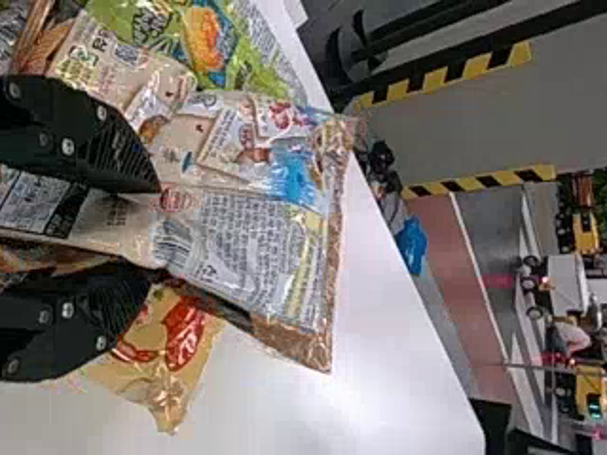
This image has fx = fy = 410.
What's the distance from my viewpoint to point [465, 351]? Use feet. Answer: 11.9 feet
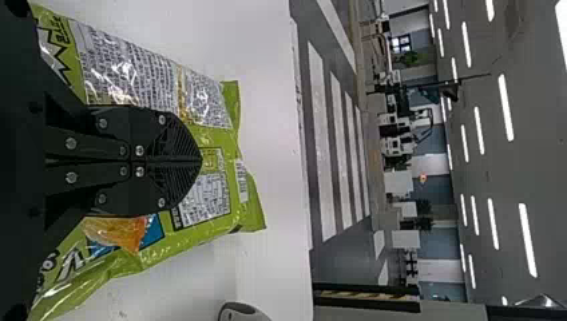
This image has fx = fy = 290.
What's the distance from my viewpoint to point [511, 288]? Use feet. Answer: 20.5 feet
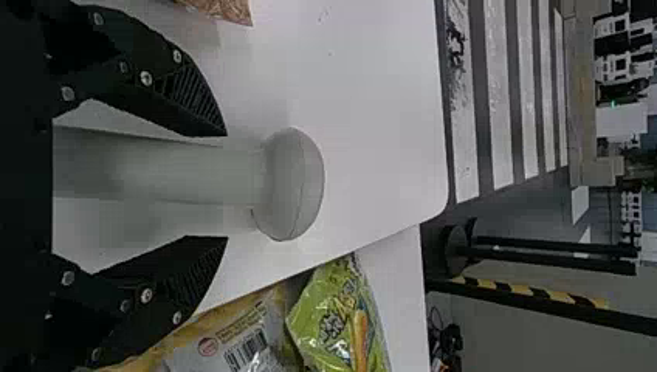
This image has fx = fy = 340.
What's the distance from my viewpoint to point [636, 148]? Use feet. Answer: 36.5 feet
